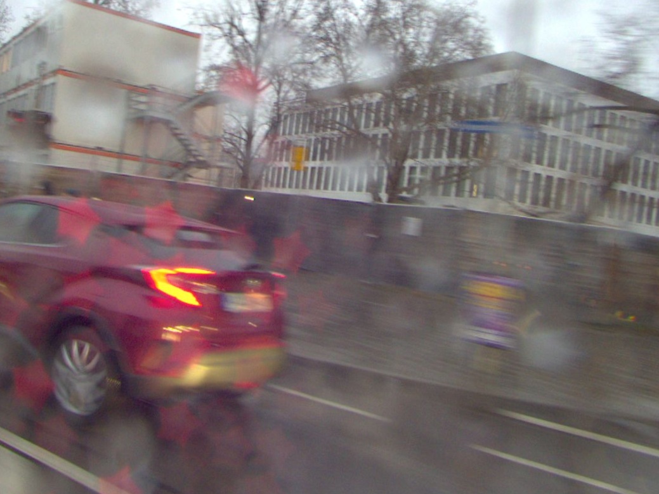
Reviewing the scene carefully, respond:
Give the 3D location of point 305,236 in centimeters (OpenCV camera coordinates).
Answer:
(-73, -31, 1837)

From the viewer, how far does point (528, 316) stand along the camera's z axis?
14658 mm

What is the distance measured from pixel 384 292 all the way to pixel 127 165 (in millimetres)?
14745

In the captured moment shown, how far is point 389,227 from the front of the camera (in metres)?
16.6

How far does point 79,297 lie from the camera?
420 cm

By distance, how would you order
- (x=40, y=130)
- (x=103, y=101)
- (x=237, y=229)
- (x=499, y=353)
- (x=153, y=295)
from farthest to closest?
1. (x=103, y=101)
2. (x=237, y=229)
3. (x=40, y=130)
4. (x=499, y=353)
5. (x=153, y=295)

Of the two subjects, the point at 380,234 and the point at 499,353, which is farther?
the point at 380,234

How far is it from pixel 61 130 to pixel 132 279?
22.3 meters

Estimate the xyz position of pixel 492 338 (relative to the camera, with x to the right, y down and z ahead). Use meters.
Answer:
(2.01, 1.10, 8.20)

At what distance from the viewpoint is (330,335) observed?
9.46 m

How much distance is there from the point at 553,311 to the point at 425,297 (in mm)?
2803

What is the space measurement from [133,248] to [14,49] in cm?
3203

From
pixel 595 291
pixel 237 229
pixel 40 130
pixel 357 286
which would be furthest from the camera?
pixel 237 229

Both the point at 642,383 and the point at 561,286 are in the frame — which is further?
the point at 561,286

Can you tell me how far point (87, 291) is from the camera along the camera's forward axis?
13.5 feet

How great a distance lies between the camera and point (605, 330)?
14326 mm

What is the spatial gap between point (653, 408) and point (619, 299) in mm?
7512

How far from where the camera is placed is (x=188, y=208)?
19629 millimetres

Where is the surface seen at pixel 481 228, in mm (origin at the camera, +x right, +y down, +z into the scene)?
(3545, -430, 15409)

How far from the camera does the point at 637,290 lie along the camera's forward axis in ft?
49.9

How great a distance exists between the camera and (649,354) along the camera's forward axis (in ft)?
39.0

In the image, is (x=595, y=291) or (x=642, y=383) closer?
(x=642, y=383)

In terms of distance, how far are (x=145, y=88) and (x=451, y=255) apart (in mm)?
16200
